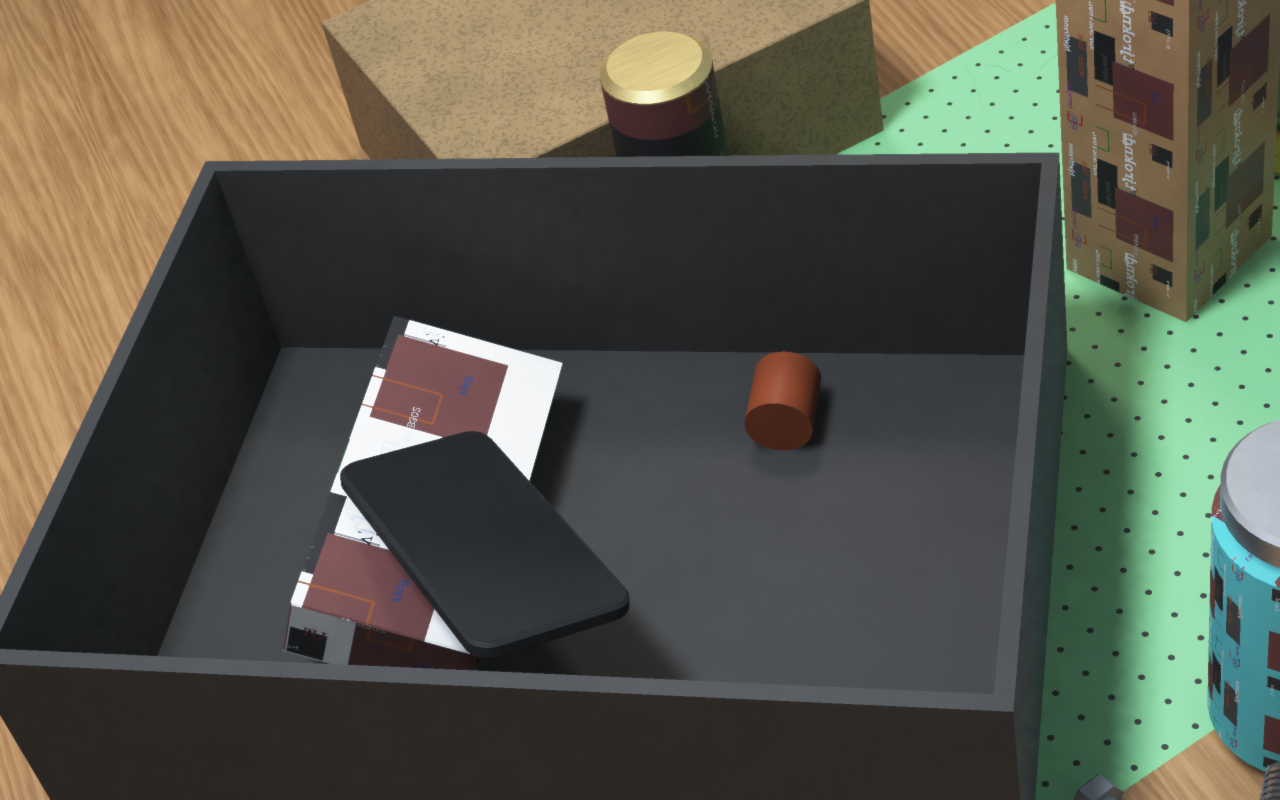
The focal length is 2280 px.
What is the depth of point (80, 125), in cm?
133.2
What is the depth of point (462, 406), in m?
1.040
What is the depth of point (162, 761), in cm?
91.0
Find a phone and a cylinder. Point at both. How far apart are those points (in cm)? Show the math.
Phone: at (483, 544), depth ~ 94.4 cm
Cylinder: at (783, 401), depth ~ 103.3 cm
Difference in the image plane ~ 14.2 cm
Depth difference = 103.3 - 94.4 = 8.9 cm
Straight-line distance = sqrt(difference in the image plane**2 + depth difference**2) = sqrt(14.2**2 + 8.9**2) = 16.8 cm
